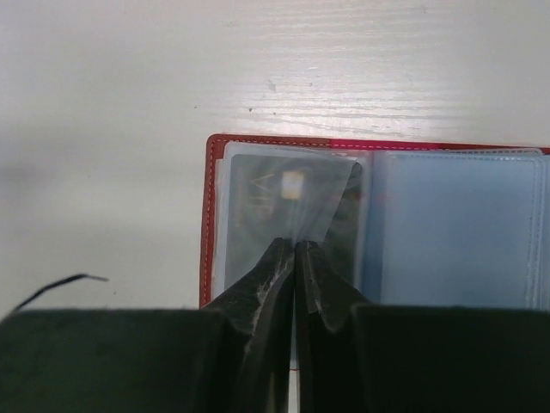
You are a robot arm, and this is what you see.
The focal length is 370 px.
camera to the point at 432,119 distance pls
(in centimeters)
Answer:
15cm
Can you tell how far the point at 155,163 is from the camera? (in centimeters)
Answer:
19cm
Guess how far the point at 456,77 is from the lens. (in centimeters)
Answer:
14cm
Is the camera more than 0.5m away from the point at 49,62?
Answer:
No
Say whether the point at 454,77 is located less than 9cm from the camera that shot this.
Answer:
No
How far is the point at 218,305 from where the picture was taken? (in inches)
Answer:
3in
